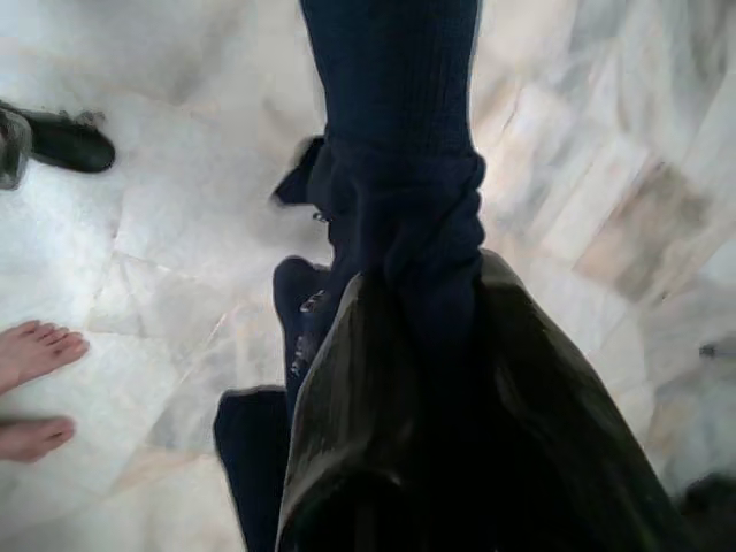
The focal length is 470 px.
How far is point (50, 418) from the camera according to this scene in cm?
79.1

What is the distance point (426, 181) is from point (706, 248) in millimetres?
1365

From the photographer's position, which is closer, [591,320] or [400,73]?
[400,73]

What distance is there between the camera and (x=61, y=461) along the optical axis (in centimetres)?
82.6

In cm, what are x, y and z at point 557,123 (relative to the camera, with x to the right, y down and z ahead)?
(38.2, -29.8, 93.5)

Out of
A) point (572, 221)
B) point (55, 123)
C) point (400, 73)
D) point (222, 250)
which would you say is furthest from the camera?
point (572, 221)

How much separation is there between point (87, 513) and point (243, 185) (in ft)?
2.247

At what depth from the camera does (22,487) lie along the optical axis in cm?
82.0

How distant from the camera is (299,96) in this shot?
2.575ft

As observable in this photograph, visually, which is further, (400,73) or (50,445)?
(50,445)

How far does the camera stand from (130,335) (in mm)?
799

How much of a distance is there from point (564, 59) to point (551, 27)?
2.58 inches

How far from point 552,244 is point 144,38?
2.790ft

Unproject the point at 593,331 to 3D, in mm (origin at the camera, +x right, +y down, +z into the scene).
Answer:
(538, 145, 1103)

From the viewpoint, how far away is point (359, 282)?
72 mm

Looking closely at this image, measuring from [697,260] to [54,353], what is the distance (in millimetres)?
1402

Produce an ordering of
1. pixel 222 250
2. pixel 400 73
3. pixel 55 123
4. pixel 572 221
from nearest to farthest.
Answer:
pixel 400 73, pixel 55 123, pixel 222 250, pixel 572 221

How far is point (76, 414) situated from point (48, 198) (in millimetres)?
378

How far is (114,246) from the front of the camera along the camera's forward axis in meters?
0.754

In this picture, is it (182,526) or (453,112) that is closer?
(453,112)

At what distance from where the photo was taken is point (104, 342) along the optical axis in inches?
31.00

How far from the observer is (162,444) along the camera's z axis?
2.894 feet

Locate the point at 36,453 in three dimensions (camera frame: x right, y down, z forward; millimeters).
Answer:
(-551, 303, 767)
